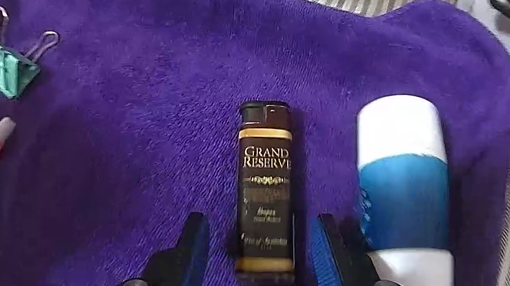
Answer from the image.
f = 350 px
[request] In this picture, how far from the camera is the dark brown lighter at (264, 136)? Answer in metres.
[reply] 0.148
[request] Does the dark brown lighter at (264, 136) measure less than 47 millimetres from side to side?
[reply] yes
